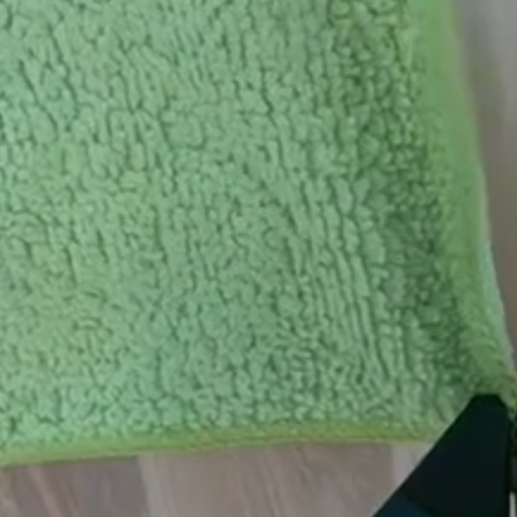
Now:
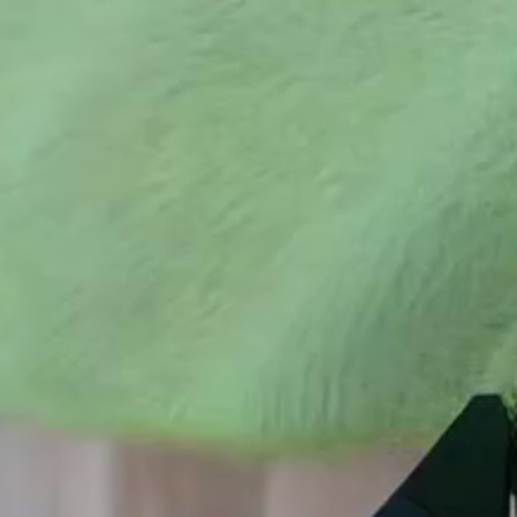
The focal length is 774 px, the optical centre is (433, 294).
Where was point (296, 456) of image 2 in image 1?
[167, 465]
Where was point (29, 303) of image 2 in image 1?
out of view
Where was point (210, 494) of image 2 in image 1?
out of view
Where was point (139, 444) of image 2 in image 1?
out of view
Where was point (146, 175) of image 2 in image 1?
out of view
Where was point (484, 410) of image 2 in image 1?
on the gripper
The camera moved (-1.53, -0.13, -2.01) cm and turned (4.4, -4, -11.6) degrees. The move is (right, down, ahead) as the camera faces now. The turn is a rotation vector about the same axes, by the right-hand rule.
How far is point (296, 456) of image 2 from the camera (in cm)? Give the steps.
Match in image 1: (167, 465)
Lens distortion: small
Corrected for the turn = (167, 465) rotated by (-4.4, 4, 11.6) degrees = (187, 472)
Shift in x = 187 - 296 = -109 px
Pixels from centre = 187 - 433 = -246 px
Depth = (focal length * move right - pixels from centre * move ahead) / shift = (774 * (-1.53) - (-246) * (-2.01)) / (-109) = (-1184.22 - 494.46) / (-109) = -1678.68 / (-109) = 15.4 cm
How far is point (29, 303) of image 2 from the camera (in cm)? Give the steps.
Match in image 1: out of view, so can't triangulate
Depth by eye ~ 15.2 cm
